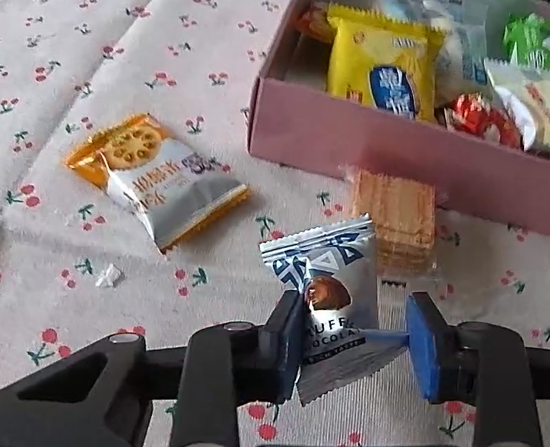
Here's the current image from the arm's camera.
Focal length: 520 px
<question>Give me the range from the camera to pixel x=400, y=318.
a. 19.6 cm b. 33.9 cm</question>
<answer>a</answer>
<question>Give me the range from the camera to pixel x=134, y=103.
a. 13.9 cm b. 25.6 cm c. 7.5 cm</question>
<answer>b</answer>
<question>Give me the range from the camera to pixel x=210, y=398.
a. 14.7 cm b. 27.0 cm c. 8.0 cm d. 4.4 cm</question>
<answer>c</answer>
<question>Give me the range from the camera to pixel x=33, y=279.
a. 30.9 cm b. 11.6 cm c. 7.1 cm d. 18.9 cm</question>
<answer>d</answer>
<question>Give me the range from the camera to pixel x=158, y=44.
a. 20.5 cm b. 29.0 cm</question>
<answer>b</answer>
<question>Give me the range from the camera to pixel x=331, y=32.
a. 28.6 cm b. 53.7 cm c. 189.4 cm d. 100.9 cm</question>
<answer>a</answer>
